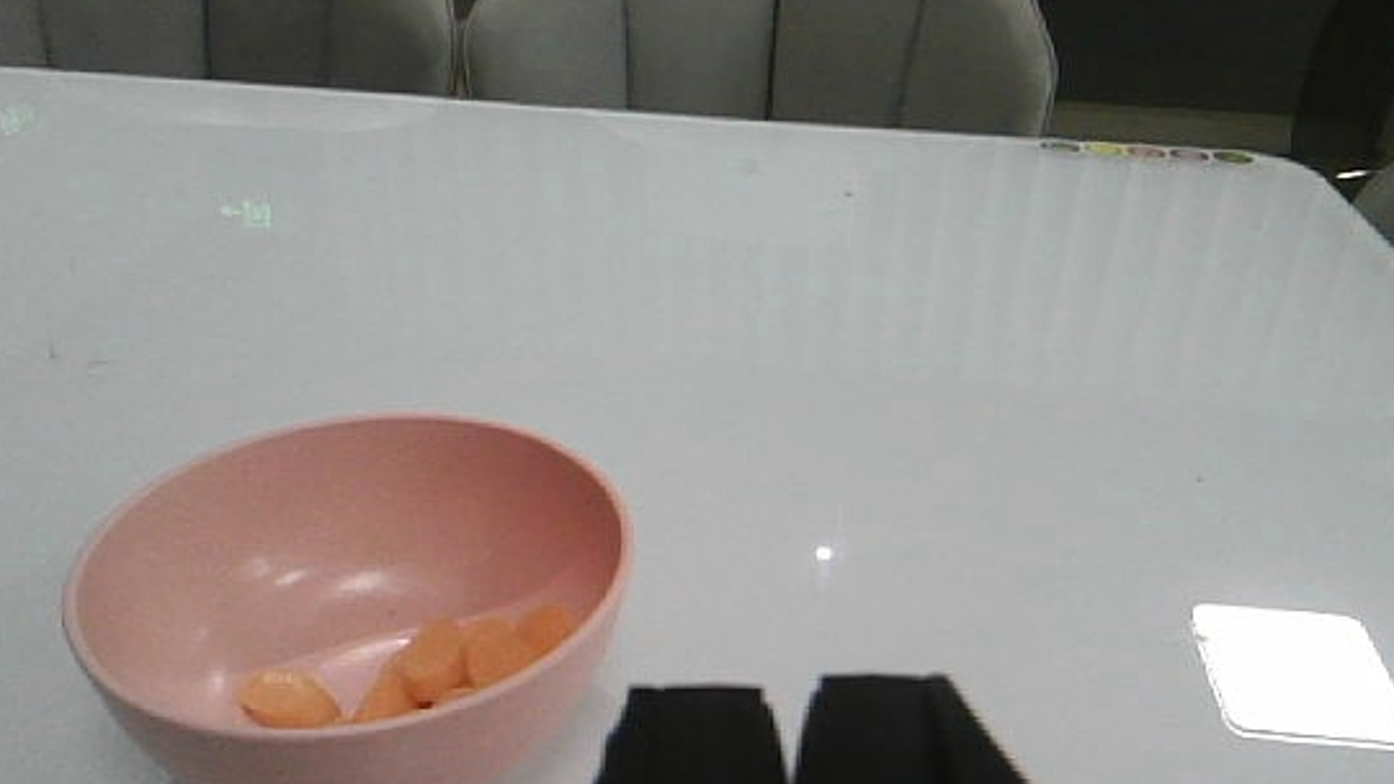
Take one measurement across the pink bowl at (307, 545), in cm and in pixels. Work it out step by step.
Real size ≈ 12.2 cm
Opposite edges: (68, 635), (619, 604)
Apparent size = √((619 − 68)² + (635 − 604)²) = 552 px
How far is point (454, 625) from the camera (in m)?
0.364
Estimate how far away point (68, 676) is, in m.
0.363
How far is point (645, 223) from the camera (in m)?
0.686
